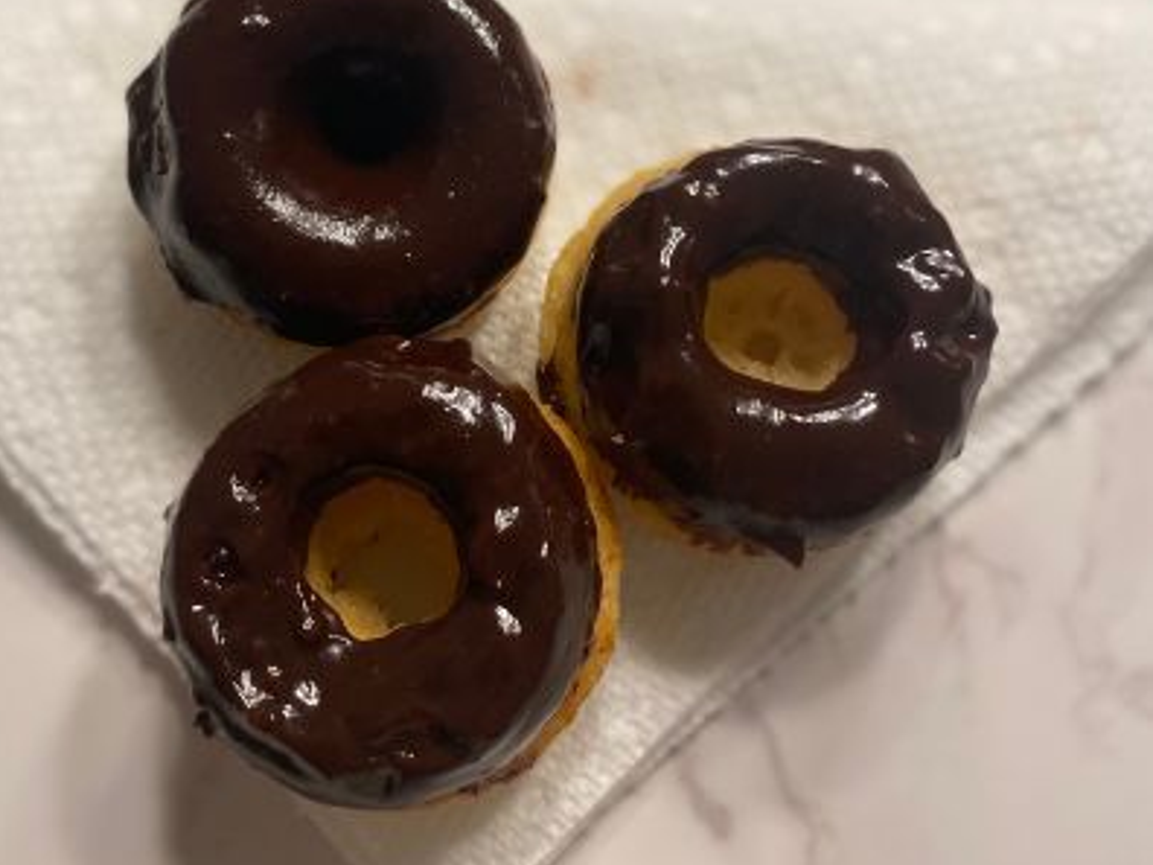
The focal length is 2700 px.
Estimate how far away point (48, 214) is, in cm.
35.0
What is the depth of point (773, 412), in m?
0.322
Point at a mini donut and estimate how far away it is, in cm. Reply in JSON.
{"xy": [391, 578], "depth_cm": 33.1}
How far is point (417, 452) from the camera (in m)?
0.318
